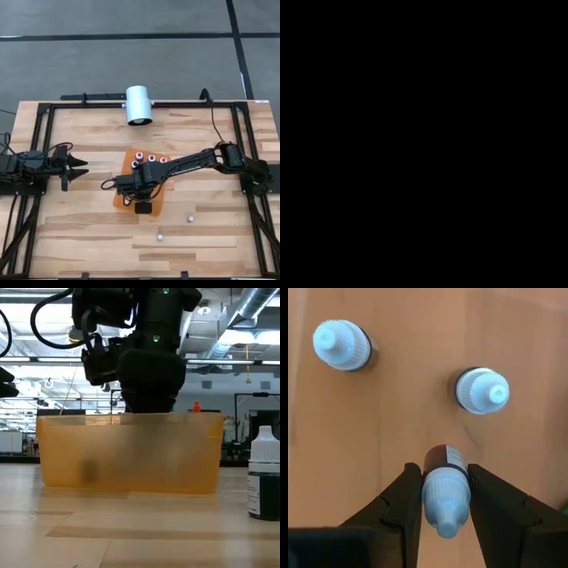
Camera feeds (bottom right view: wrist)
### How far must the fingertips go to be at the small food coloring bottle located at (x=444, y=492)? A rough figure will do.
around 2 centimetres

